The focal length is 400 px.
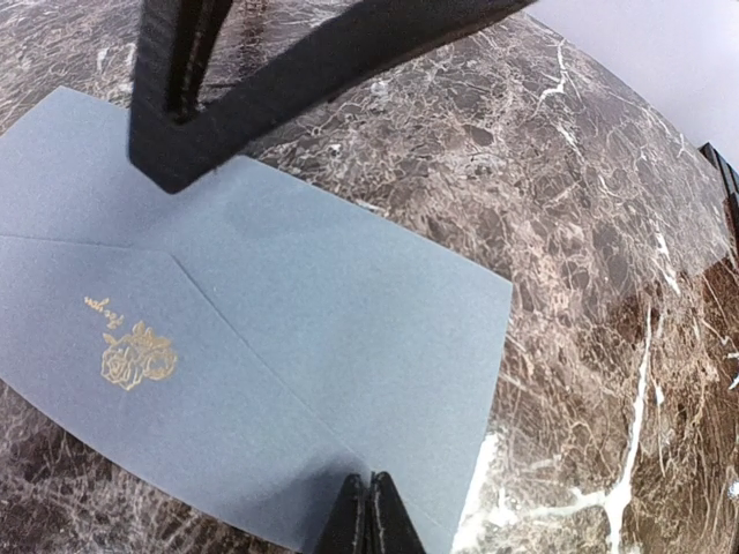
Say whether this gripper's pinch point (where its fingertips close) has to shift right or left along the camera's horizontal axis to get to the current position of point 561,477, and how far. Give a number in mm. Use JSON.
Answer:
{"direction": "right", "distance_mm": 67}

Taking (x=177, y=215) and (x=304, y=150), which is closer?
(x=177, y=215)

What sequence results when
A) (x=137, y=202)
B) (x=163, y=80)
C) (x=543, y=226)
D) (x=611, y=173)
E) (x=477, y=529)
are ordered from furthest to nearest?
1. (x=611, y=173)
2. (x=543, y=226)
3. (x=137, y=202)
4. (x=477, y=529)
5. (x=163, y=80)

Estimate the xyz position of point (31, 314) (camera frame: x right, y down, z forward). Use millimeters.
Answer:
(-100, 11, 92)

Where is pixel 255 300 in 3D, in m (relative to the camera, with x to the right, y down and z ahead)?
(-0.031, 0.007, 0.114)

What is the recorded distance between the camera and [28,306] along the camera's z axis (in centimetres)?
9.2

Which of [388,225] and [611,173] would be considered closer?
[388,225]

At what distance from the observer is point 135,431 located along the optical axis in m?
0.089

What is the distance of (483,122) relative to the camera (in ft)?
0.634

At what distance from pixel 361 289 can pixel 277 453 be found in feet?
0.185

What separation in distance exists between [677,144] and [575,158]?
22.0cm

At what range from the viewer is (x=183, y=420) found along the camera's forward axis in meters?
0.094

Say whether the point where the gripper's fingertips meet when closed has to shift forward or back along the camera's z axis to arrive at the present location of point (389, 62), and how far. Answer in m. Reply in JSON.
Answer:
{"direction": "back", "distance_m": 0.045}

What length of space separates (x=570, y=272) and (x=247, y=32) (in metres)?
0.207

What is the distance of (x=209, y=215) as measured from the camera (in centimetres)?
12.3

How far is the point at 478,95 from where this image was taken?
0.680ft

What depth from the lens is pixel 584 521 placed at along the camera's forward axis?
10.5 centimetres

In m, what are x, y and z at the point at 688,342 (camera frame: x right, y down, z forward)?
(0.178, 0.034, 0.161)

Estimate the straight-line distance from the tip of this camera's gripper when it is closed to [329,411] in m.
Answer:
0.024

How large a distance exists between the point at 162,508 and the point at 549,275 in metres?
0.160

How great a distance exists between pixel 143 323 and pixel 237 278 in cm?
3.1

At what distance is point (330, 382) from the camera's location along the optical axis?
4.28 inches

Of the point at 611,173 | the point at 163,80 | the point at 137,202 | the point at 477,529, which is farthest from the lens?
the point at 611,173

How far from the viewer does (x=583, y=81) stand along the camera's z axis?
28.0cm

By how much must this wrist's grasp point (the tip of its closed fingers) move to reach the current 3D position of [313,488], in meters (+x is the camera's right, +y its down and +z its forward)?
(-0.015, 0.001, 0.002)

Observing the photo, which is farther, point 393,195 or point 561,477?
point 393,195

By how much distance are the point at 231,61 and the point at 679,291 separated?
0.900 feet
